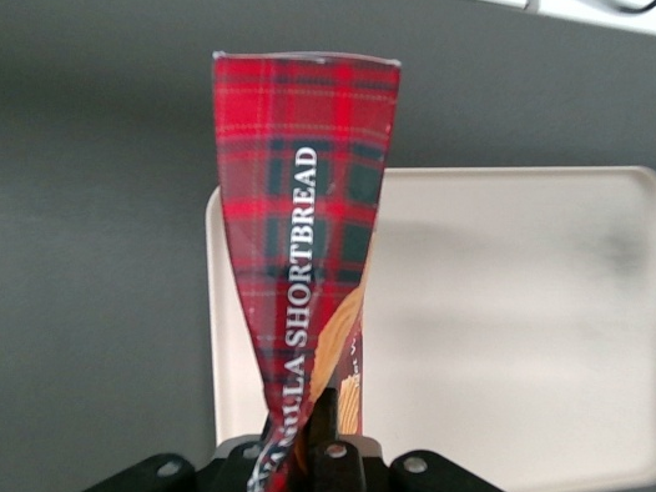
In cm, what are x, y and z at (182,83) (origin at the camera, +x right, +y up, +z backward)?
(-10.5, 11.7, -35.2)

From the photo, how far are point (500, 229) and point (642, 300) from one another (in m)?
0.148

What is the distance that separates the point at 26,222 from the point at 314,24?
0.823ft

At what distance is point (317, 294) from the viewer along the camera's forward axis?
0.106 metres

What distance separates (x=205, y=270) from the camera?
351 millimetres

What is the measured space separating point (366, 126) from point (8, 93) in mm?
329

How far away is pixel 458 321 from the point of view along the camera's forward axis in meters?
0.383

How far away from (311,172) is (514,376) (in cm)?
34.7

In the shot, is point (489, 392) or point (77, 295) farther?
point (489, 392)

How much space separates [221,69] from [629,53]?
437mm

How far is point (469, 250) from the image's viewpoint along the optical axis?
0.386 metres

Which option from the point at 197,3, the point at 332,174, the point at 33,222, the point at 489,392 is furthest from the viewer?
the point at 489,392

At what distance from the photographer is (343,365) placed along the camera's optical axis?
14.5 cm

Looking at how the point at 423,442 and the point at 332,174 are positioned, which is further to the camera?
the point at 423,442

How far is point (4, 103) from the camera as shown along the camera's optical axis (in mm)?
333

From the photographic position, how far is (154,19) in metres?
0.350

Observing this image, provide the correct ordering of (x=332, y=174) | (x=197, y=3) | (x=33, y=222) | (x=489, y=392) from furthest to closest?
1. (x=489, y=392)
2. (x=197, y=3)
3. (x=33, y=222)
4. (x=332, y=174)

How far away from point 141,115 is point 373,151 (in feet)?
0.942

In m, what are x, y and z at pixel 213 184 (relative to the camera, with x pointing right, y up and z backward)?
(-0.083, 0.045, -0.354)

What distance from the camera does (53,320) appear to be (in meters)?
0.335

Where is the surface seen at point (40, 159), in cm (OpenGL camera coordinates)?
(-19.7, 6.0, -33.6)

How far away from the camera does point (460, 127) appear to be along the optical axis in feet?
1.268

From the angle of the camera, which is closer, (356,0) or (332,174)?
(332,174)
